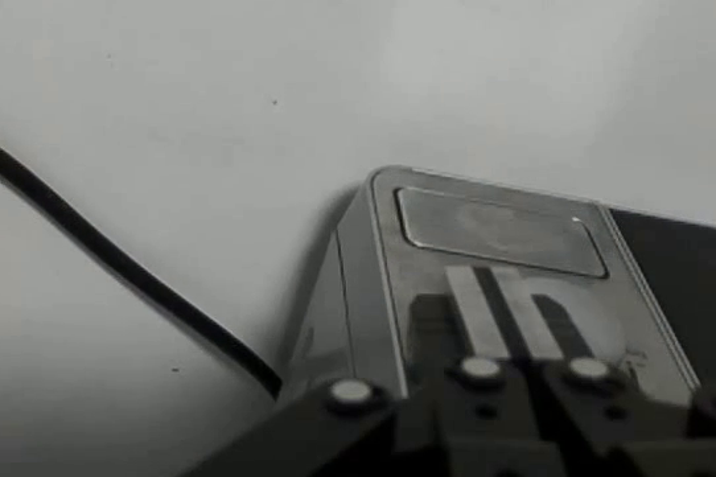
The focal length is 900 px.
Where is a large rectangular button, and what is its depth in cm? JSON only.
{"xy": [503, 229], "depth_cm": 25.8}
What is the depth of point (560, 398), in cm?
12.3
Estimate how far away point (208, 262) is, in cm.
31.0
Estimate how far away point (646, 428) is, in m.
0.12
